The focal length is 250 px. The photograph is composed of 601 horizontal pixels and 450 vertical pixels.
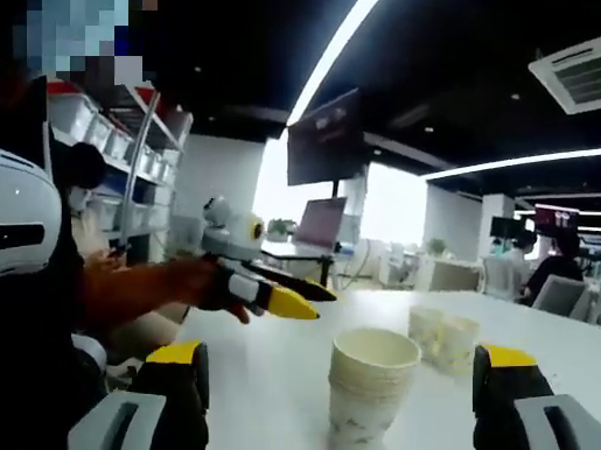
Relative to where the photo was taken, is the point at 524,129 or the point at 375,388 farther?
the point at 524,129

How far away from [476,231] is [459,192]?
4.347ft

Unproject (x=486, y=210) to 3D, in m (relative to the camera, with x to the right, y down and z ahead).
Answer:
(5.370, -0.501, 5.741)

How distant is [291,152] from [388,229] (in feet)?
15.795

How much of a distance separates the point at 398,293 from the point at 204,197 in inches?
180.31

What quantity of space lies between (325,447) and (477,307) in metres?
0.845

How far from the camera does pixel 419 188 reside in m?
5.771

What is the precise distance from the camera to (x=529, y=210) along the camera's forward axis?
5.181 meters

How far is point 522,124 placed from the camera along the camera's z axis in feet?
7.269

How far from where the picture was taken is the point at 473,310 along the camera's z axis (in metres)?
0.660

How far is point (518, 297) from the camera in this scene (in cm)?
155.3

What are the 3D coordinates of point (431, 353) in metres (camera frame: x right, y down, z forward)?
(0.224, 0.229, 0.348)

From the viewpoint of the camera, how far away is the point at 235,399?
22.9cm

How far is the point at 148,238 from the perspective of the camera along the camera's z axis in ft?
10.381

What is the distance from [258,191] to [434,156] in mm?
3807

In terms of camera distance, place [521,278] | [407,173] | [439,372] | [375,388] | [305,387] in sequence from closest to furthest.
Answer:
1. [375,388]
2. [305,387]
3. [439,372]
4. [521,278]
5. [407,173]

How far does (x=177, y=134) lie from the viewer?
299.0 centimetres

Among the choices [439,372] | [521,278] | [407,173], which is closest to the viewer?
[439,372]

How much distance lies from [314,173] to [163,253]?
323.6cm

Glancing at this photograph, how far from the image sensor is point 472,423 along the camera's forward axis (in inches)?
6.50

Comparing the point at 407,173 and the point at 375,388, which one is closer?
the point at 375,388

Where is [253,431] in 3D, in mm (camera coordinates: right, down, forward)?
(-57, 204, 179)
